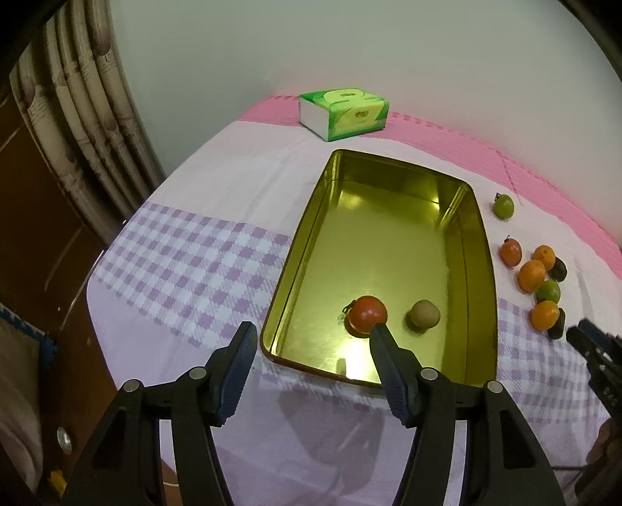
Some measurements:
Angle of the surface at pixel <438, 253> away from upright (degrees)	90
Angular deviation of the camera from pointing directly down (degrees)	34
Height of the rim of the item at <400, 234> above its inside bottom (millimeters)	43
